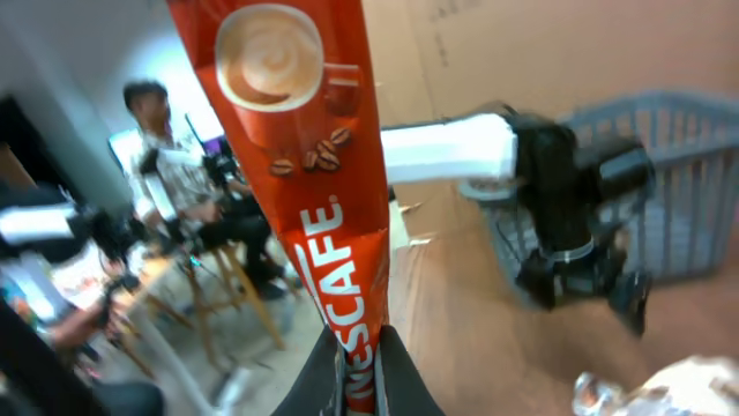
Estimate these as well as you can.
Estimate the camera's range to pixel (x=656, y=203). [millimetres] 583 millimetres
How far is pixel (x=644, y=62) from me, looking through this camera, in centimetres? 80.5 centimetres
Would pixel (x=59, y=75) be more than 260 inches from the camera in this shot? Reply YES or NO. NO
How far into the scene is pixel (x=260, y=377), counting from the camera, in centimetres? 158.5 centimetres
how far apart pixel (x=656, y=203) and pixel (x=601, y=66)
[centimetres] 39.2 centimetres
